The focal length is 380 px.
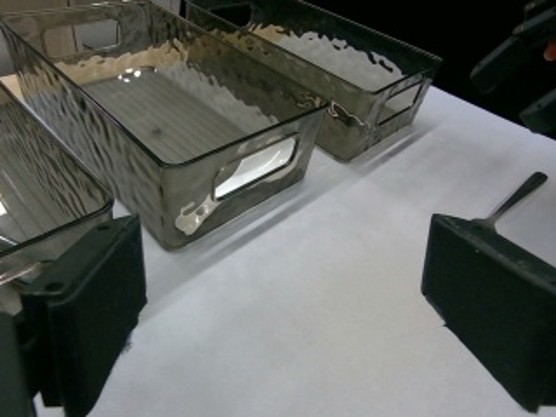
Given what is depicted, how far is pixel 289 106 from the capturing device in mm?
327

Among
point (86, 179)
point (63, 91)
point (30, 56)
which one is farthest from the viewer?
point (30, 56)

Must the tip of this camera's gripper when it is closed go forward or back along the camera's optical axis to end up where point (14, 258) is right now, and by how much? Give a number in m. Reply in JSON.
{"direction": "forward", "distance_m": 0.037}

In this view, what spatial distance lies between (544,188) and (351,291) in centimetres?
28.1

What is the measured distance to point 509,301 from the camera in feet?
0.241

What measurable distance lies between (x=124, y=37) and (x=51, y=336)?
16.70 inches

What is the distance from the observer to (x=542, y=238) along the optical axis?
1.138 ft

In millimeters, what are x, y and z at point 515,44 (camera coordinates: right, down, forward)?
(185, -129, 304)

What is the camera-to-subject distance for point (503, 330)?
75 mm

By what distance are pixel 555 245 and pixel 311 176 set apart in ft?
0.721

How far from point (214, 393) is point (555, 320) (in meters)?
0.174

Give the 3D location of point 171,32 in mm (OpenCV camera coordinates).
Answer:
(-116, -190, 399)

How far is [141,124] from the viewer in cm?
35.9

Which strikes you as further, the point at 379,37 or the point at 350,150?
the point at 379,37

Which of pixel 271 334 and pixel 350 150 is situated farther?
pixel 350 150

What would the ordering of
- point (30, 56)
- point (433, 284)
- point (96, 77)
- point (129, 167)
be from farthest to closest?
point (96, 77)
point (30, 56)
point (129, 167)
point (433, 284)

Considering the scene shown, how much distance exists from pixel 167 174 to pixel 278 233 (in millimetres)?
109

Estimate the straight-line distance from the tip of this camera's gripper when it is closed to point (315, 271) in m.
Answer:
0.163

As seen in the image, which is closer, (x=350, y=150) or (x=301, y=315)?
(x=301, y=315)

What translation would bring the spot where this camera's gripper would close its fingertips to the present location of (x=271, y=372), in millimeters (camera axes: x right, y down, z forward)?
(-6, 85, 98)

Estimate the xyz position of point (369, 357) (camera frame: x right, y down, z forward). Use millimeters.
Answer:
(55, 90, 230)

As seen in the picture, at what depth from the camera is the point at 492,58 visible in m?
0.315

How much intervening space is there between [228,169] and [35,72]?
195mm

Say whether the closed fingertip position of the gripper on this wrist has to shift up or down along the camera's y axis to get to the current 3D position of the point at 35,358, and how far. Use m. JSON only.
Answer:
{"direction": "down", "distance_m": 0.017}

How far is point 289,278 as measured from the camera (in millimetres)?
262

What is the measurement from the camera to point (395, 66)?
452 millimetres

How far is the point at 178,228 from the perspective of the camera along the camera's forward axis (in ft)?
0.804
